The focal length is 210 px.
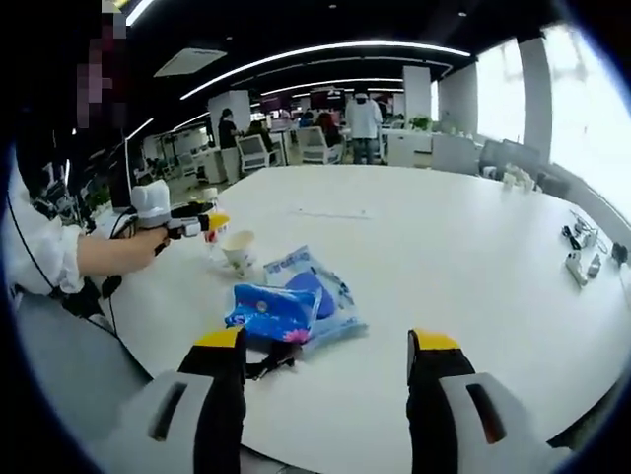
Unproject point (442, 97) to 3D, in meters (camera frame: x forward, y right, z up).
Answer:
(3.929, 3.150, 3.846)

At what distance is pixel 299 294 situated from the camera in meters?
0.298

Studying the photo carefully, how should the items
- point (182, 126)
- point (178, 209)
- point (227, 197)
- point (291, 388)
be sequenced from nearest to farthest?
point (291, 388) < point (178, 209) < point (227, 197) < point (182, 126)

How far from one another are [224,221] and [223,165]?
4.097 m

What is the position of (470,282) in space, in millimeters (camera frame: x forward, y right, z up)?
(332, 289, -83)

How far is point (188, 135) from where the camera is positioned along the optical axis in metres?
4.388

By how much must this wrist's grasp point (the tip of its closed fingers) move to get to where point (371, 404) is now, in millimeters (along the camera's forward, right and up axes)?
(66, 46, -146)

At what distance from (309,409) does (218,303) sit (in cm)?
25.7

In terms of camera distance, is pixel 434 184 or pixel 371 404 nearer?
pixel 371 404

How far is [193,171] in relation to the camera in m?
3.869

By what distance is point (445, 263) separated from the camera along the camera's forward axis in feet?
1.277

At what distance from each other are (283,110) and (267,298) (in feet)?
12.317

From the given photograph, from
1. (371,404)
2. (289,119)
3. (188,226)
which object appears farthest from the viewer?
(289,119)

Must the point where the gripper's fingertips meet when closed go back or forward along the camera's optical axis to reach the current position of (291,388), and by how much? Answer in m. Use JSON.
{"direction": "forward", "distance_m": 0.093}

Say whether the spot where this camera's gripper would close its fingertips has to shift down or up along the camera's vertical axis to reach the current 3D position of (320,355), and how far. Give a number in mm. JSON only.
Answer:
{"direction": "down", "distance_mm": 105}

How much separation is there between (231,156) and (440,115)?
5305mm

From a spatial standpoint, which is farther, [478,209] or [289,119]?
[289,119]

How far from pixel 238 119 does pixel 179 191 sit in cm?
248.2

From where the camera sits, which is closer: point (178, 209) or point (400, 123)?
point (178, 209)

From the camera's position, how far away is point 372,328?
0.955 feet

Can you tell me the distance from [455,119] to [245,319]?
5.536 meters

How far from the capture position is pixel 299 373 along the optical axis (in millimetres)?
239

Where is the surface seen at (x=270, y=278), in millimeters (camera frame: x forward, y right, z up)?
(390, -105, -74)

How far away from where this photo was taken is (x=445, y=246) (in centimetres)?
43.3

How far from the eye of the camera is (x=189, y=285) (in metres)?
0.394

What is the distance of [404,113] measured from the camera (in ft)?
14.399

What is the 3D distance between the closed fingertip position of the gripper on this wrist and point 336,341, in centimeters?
17.7
